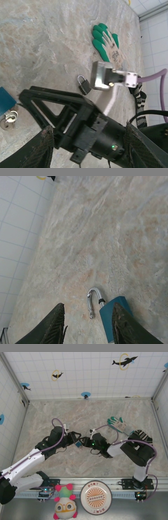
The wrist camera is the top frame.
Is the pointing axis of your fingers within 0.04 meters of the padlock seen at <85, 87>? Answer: no
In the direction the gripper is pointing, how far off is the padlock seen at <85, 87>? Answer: 23.7 centimeters
